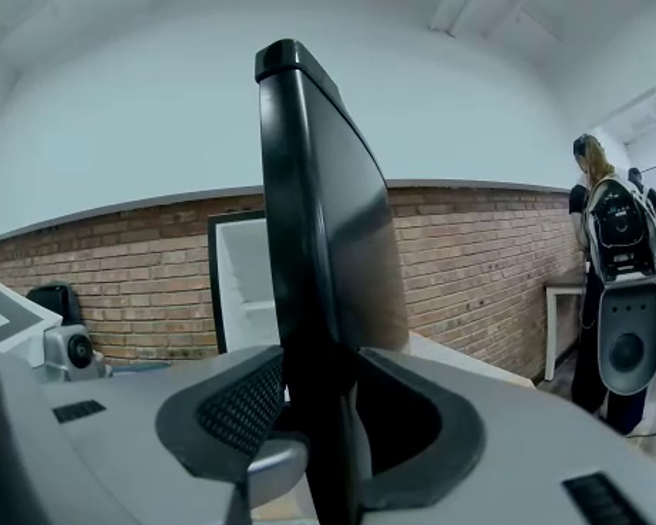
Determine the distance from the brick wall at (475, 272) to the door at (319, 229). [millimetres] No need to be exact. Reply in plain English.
Straight-line distance, the brick wall at (475, 272) to the door at (319, 229): 1249 millimeters.
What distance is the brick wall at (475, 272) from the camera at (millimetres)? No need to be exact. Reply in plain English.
The distance from the camera to the brick wall at (475, 272) comes out to 1055 millimeters.
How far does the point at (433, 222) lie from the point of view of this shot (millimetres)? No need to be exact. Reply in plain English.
The z-distance from the camera to the point at (433, 222) is 1025 millimeters.
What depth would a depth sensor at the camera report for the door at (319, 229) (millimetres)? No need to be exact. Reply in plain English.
The camera sees the door at (319, 229) at a depth of 112 millimeters.
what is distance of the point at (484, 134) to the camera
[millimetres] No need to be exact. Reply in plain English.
The distance from the camera to the point at (484, 134) is 1012 millimeters.
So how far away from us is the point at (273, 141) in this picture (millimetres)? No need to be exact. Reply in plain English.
In this image, the depth of the point at (273, 141) is roughly 112 millimeters.
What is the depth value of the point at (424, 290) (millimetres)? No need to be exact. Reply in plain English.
In camera coordinates, the point at (424, 290) has a depth of 993 millimeters.
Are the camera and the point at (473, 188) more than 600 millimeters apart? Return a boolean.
true
